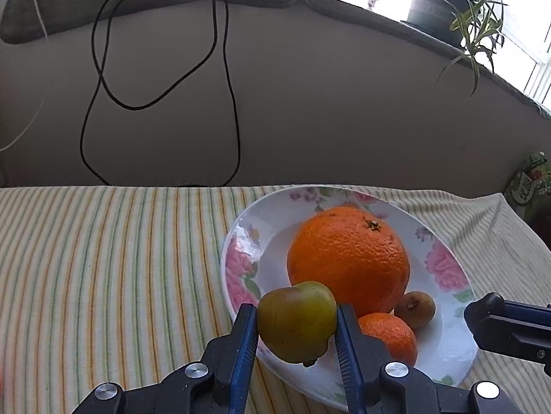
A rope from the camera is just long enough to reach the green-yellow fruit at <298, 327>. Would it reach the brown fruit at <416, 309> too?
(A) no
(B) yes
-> (A) no
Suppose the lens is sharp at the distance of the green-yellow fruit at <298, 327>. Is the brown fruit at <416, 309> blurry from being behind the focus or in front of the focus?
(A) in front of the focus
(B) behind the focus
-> (B) behind the focus
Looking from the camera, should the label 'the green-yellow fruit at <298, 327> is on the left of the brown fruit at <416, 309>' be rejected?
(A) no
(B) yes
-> (A) no
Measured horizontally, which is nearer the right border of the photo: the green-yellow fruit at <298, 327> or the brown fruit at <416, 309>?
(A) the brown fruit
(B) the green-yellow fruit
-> (A) the brown fruit
